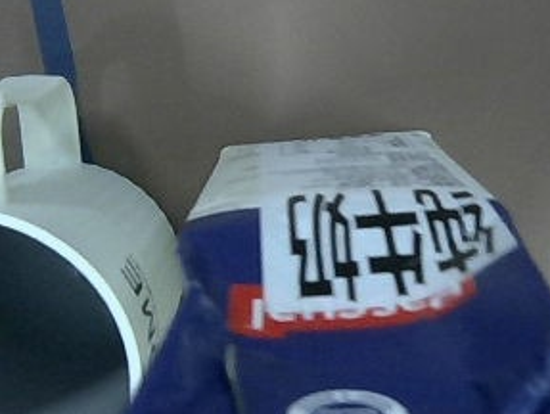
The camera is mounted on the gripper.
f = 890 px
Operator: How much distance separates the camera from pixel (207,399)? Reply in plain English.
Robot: Estimated at 13.3 cm.
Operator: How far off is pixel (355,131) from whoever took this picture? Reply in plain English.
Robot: I'd say 30.3 cm.
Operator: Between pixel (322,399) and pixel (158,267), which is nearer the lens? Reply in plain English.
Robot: Pixel (322,399) is closer.
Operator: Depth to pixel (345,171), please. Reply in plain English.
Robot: Maybe 22.4 cm.
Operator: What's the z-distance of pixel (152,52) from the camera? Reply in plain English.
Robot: 30.1 cm or so.
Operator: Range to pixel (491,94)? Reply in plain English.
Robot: It's 29.8 cm away.
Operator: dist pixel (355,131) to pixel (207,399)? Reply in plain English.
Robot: Just about 18.2 cm.
